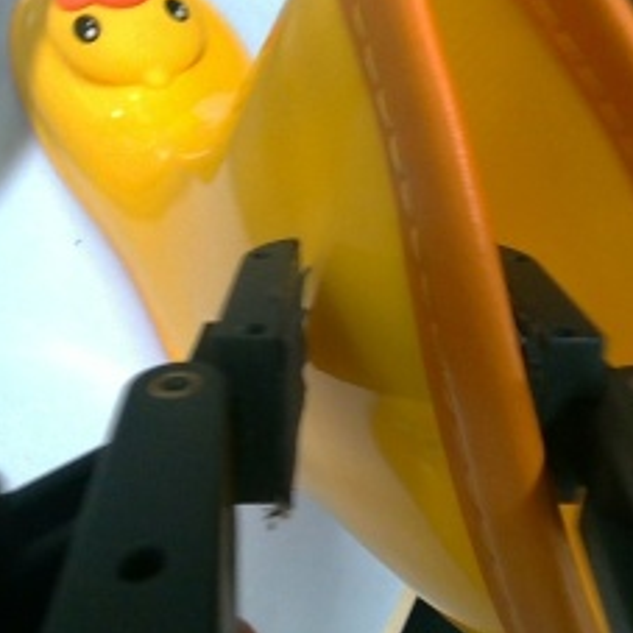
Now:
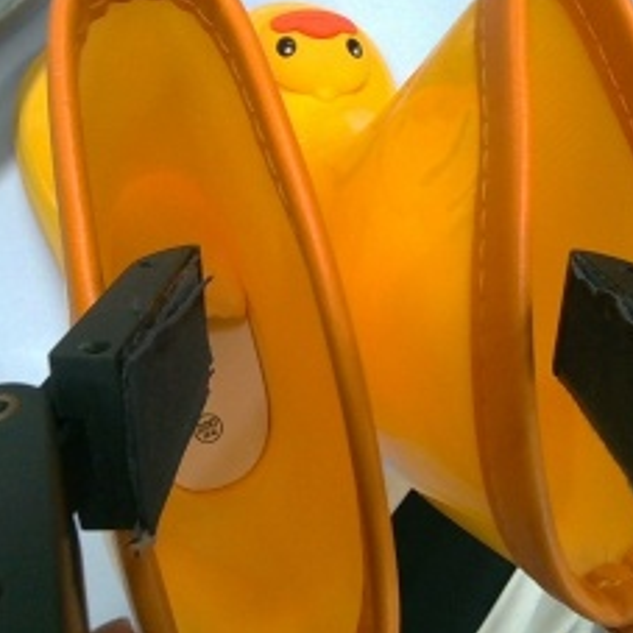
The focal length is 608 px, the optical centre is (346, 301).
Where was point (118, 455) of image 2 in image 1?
on the gripper
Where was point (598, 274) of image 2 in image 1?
on the gripper
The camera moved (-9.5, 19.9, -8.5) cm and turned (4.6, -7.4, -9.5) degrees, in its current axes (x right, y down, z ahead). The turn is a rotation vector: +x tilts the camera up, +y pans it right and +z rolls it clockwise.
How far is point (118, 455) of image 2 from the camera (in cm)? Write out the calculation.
Match in image 1: it moves with the camera, so can't triangulate
Depth ≈ 7.3 cm
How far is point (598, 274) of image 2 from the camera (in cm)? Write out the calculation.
Match in image 1: it moves with the camera, so can't triangulate
Depth ≈ 9.5 cm
